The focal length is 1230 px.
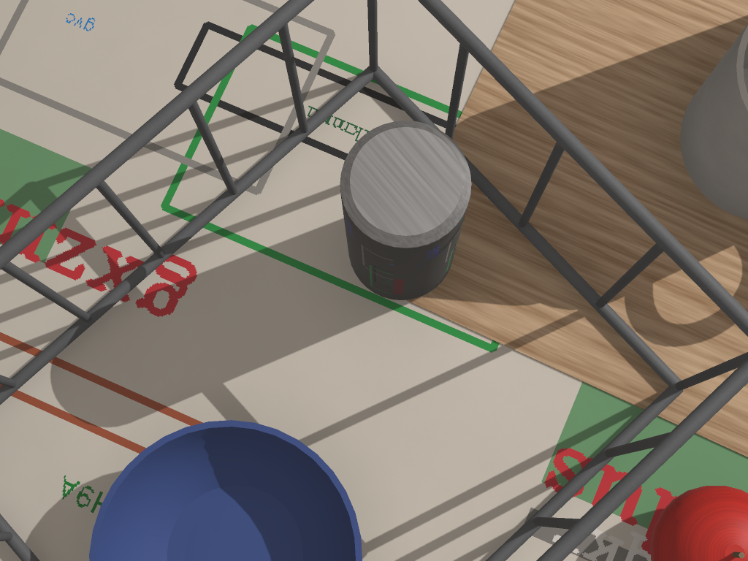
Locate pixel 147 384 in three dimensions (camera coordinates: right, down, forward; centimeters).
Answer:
(-11.3, 5.2, 61.5)

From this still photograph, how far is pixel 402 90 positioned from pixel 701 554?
0.274 metres

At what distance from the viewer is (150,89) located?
0.643 metres

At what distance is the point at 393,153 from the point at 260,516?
0.670 ft

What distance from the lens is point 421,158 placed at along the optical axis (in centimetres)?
49.6

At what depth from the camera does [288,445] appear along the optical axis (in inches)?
22.51

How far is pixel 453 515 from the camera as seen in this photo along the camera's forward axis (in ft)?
1.977

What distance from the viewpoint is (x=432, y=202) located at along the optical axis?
49.2 cm

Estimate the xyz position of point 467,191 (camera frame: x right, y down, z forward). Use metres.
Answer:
(0.037, -0.036, 0.496)

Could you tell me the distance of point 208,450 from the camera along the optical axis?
58.7 cm

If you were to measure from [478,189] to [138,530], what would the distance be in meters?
0.238

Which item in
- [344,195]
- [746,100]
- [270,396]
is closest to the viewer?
[344,195]

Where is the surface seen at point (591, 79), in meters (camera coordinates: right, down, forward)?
(0.113, -0.104, 0.642)

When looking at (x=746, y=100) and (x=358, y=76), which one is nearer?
(x=746, y=100)

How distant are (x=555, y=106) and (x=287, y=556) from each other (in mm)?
265

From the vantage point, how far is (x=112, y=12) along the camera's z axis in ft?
2.137

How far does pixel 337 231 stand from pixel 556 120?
180 mm

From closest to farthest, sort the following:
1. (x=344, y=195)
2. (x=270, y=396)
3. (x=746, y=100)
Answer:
(x=344, y=195), (x=746, y=100), (x=270, y=396)

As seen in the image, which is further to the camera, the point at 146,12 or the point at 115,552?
the point at 146,12

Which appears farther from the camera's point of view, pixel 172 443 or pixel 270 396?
pixel 270 396

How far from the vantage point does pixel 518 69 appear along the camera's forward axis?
64.3cm

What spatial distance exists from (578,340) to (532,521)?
0.305ft

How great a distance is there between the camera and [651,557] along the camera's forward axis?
0.574m
